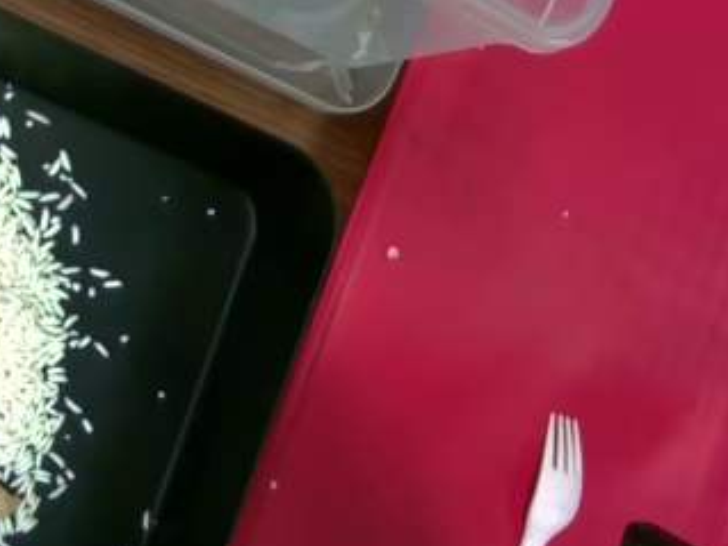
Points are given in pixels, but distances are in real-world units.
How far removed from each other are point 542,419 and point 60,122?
0.234m

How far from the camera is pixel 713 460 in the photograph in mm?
400

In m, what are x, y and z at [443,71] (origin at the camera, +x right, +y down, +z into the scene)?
(0.030, -0.077, 0.295)

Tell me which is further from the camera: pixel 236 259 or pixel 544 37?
pixel 236 259

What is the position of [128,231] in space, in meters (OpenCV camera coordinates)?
(-0.077, -0.013, 0.234)

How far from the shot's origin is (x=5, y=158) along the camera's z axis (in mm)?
213

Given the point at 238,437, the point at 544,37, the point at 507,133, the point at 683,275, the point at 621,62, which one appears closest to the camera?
the point at 544,37

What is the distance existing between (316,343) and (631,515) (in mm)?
198

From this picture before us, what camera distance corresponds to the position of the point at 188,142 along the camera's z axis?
229mm

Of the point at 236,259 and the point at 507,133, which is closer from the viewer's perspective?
the point at 236,259

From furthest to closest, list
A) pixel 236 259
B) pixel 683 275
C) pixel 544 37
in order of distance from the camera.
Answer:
pixel 683 275 > pixel 236 259 > pixel 544 37

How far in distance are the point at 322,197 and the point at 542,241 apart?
0.437 ft

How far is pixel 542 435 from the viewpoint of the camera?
0.337 m

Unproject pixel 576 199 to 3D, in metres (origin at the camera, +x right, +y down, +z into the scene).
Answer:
(0.090, -0.031, 0.336)

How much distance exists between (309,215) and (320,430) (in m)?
0.089

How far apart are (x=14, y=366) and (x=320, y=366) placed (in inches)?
4.31

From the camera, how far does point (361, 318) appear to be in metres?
0.285

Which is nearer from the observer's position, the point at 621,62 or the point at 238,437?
the point at 238,437

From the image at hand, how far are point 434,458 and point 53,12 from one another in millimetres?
218

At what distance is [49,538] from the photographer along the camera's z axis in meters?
0.228

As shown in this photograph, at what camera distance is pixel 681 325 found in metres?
0.378

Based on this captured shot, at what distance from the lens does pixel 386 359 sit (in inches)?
11.49

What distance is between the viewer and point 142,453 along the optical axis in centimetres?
24.2
